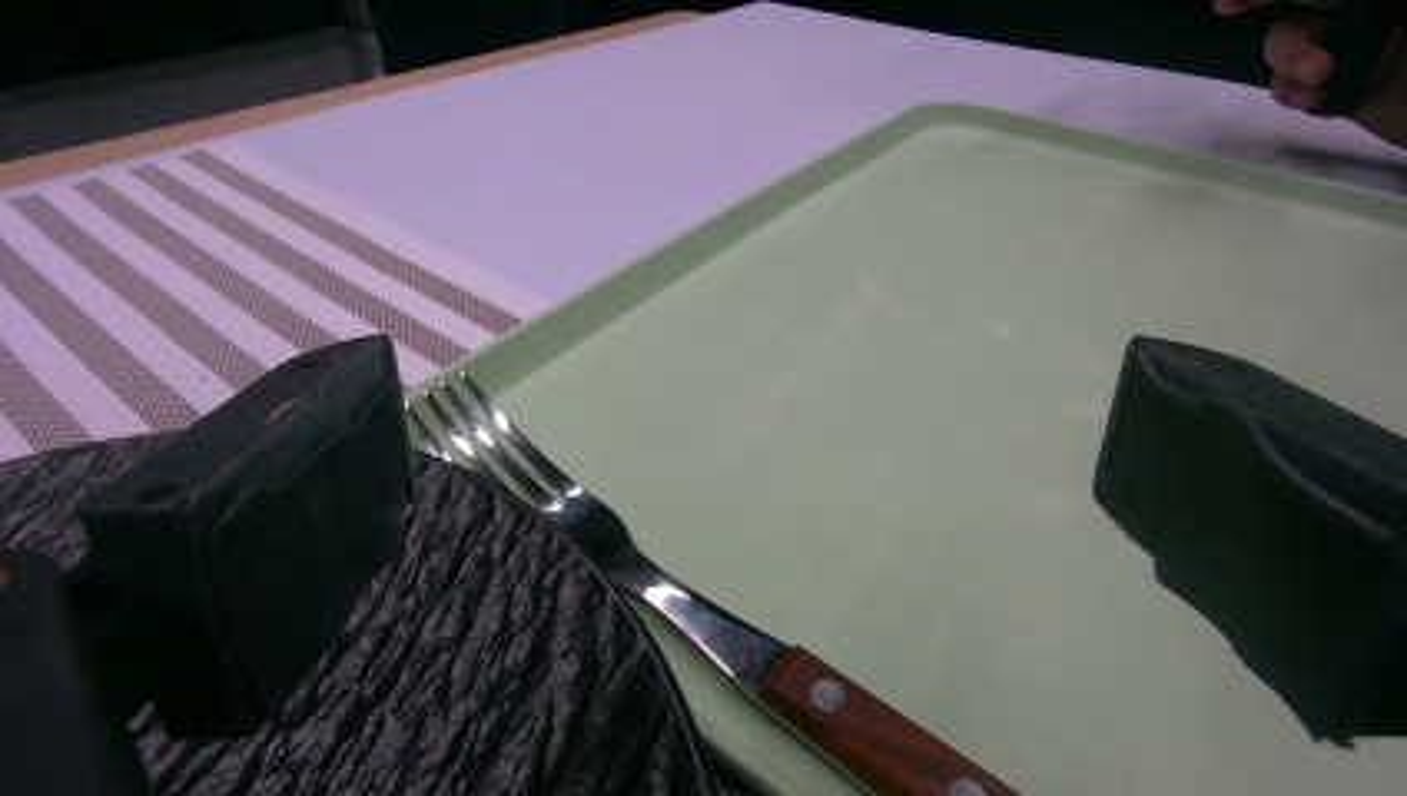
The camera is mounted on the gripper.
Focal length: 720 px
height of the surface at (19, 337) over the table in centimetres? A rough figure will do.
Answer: 0 centimetres.
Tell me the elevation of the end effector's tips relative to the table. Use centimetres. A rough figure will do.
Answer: 7 centimetres.
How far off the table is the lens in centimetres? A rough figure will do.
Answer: 13 centimetres.
